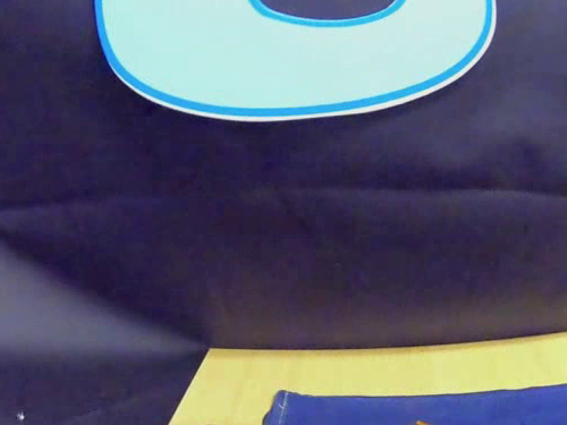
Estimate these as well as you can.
Query: Find the depth of the point at (153, 230). Use metres. Leave out the unit.
Result: 0.355
Query: How far from the camera would you say the point at (333, 207) is (metres)? Leave out the unit.
Result: 0.316
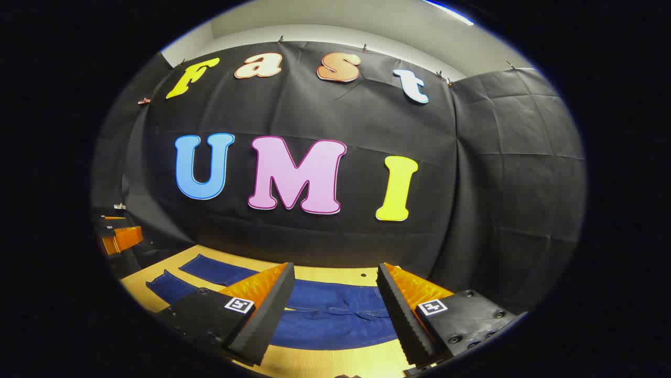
Query: Find the depth of the point at (365, 164). Use metres. Leave out the unit.
Result: 0.634
Query: How far from the camera would you say the point at (226, 238) is (metres)? Leave out the unit.
Result: 0.574
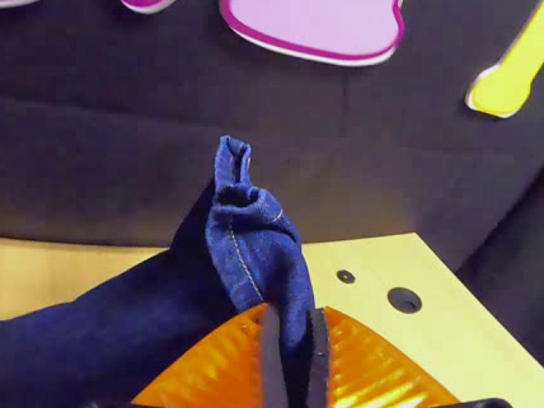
Query: Find the depth of the point at (507, 389). Use metres. Leave out the unit.
Result: 0.437
Query: How far from the camera would you say the point at (41, 65) is (metres)? Leave out the unit.
Result: 0.202
